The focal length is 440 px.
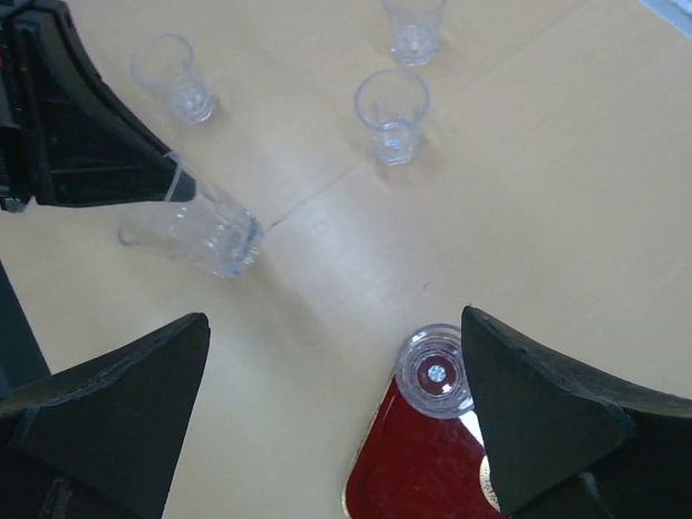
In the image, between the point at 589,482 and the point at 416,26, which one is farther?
the point at 416,26

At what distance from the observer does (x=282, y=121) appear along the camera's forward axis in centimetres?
46.5

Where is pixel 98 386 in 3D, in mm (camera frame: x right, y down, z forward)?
(-48, 25, 85)

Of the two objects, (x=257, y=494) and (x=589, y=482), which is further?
(x=257, y=494)

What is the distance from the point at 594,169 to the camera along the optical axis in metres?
0.40

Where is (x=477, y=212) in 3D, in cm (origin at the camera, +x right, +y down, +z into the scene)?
(12.1, -4.3, 40.4)

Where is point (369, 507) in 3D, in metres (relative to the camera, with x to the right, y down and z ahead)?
(0.019, 0.194, 0.338)

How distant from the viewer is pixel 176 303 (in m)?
0.42

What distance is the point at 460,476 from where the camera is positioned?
0.34m

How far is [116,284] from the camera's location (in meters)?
0.44

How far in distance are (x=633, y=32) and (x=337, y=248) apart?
0.37m

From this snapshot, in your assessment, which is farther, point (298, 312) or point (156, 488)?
point (298, 312)

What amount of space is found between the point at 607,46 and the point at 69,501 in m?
0.54

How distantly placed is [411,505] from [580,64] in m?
0.44

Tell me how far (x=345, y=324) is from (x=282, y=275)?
0.251 feet

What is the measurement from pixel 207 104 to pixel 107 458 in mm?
457

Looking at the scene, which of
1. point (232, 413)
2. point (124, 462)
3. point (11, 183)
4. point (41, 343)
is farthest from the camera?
point (41, 343)

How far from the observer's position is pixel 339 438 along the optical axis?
1.189 feet

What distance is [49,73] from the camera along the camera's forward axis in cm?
21.3

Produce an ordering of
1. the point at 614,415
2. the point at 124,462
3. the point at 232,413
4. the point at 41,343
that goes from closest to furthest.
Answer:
the point at 614,415, the point at 124,462, the point at 232,413, the point at 41,343

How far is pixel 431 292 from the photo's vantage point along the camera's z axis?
388 mm

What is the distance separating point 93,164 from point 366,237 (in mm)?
232

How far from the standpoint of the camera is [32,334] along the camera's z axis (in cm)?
43.2
